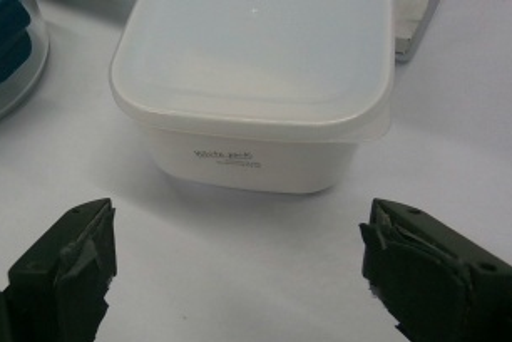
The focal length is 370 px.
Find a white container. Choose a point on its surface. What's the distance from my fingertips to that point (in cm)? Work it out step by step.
Where the fingertips would meet: at (237, 222), depth: about 11.2 cm
White container: at (256, 93), depth: about 13.7 cm
Forward = object depth - fingertip depth = 13.7 - 11.2 = 2.5 cm
Right of the fingertips: about 0.9 cm
Down from the fingertips: about -4.7 cm
Total distance = sqrt(forward^2 + right^2 + down^2) = sqrt(2.5^2 + 0.9^2 + (-4.7)^2) = 5.4 cm
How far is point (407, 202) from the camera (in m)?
0.18
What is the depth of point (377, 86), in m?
0.13
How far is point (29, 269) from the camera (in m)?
0.07
